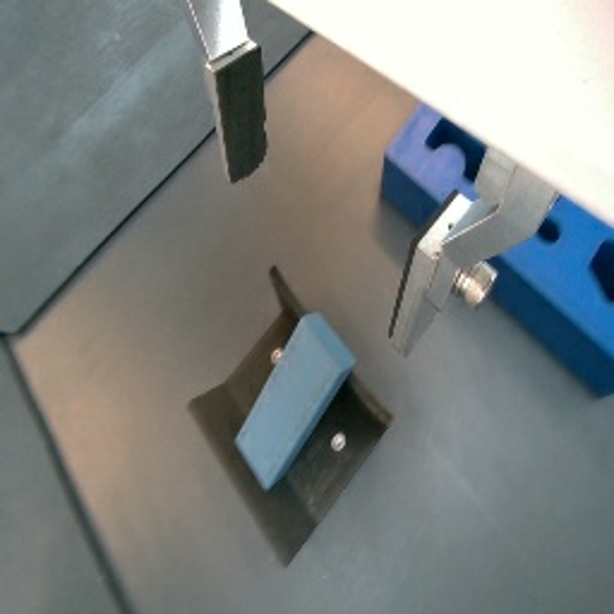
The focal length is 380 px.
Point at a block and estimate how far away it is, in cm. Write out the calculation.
Position in the image: (315, 365)
Opposite edges: (265, 384), (318, 418)
Apparent size = √((318 − 265)² + (418 − 384)²) = 63 px
True size ≈ 4.4 cm
Distance from the camera = focal length × true size ÷ apparent size = 380 × 4.4 ÷ 63 = 26.5 cm
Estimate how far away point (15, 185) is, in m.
0.350
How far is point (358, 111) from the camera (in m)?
0.402
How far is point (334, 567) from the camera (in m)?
0.291
